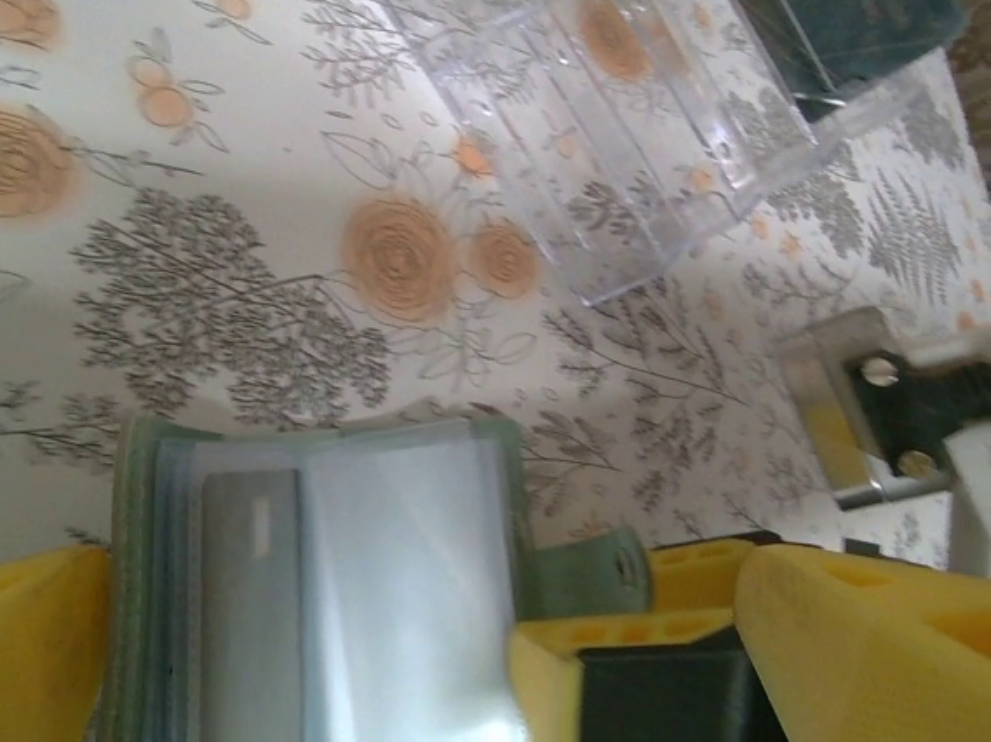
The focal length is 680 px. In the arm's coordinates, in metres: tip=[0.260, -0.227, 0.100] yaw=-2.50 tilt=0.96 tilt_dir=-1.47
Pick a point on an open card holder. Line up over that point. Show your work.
Open card holder: at (321, 586)
Spot straight below the gripper: (250, 569)
Offset right in the image ≈ 0.017 m
Offset up in the image ≈ -0.004 m
Image right, in the arm's axes = (cos(yaw), sin(yaw)) = (cos(-2.50), sin(-2.50)) = (-0.801, -0.598)
Image up, in the arm's axes = (-sin(yaw), cos(yaw)) = (0.598, -0.801)
Move = offset right × image right + offset up × image up = 0.017 × (-0.801, -0.598) + (-0.004) × (0.598, -0.801) = (-0.016, -0.007) m
Goal = tip + move = (0.260, -0.227) + (-0.016, -0.007) = (0.244, -0.234) m
Length of the move = √((-0.016)² + (-0.007)²) = 0.017 m
Already lined up (within 0.02 m)? 0.017 < 0.02, so yes
